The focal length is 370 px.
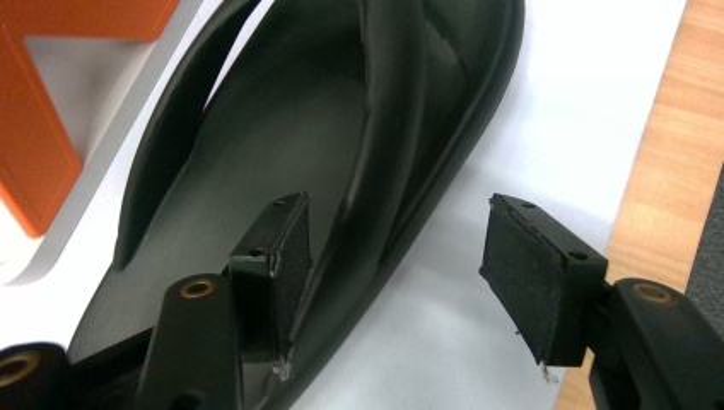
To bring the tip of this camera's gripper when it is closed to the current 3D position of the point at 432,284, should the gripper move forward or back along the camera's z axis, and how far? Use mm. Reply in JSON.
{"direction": "forward", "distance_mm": 49}

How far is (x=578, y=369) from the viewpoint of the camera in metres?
0.148

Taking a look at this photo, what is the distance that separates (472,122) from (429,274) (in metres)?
0.067

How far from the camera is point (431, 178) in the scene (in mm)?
144

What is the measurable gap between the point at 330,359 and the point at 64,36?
16.9cm

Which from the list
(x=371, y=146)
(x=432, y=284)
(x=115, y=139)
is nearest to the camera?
(x=371, y=146)

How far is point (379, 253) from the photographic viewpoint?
13.5cm

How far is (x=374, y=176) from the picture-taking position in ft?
0.382

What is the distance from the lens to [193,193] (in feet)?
0.501

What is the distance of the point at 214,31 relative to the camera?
0.124m

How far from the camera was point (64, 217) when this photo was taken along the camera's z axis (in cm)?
17.4

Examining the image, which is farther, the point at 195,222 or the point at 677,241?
the point at 677,241

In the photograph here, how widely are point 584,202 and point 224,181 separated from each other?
0.512 ft

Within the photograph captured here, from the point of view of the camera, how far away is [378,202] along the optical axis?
0.121 metres

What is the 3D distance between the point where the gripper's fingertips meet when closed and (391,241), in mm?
29

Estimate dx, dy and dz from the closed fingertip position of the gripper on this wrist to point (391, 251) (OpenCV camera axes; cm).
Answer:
(0.3, 1.1, 2.9)

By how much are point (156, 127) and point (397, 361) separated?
5.16 inches

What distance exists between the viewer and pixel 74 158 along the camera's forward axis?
0.168 meters

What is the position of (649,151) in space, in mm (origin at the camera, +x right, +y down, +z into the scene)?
(142, -26, 182)

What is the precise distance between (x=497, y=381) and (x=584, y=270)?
104 millimetres

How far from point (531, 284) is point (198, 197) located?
0.420 feet

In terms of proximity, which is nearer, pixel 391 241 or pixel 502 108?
pixel 391 241

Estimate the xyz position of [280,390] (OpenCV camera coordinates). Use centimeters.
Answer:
(-2.9, 6.7, 13.4)

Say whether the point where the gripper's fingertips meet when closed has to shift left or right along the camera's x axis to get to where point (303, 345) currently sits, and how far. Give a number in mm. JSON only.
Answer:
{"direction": "left", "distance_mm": 28}

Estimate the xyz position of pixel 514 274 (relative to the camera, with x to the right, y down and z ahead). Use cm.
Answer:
(3.7, 1.7, 8.8)

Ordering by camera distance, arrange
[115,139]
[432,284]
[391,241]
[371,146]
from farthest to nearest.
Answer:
1. [115,139]
2. [432,284]
3. [391,241]
4. [371,146]

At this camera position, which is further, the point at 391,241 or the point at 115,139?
the point at 115,139
